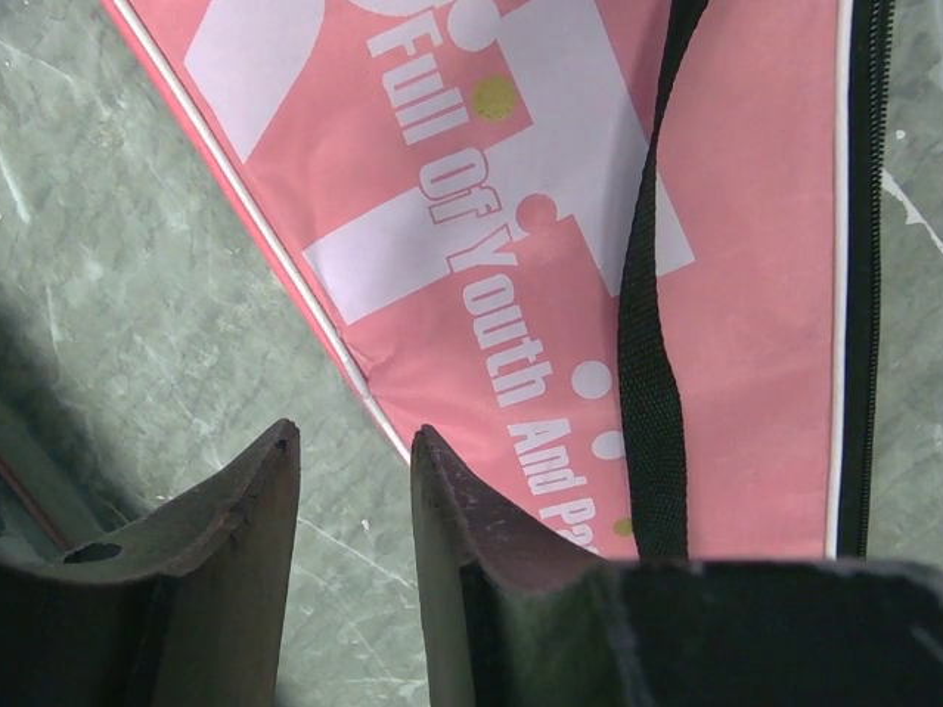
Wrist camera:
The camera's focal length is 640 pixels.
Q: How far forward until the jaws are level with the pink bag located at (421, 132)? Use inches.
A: 3.0 inches
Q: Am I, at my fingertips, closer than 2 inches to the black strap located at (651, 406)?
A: No
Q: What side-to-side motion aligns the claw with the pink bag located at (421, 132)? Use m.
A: 0.016 metres to the right
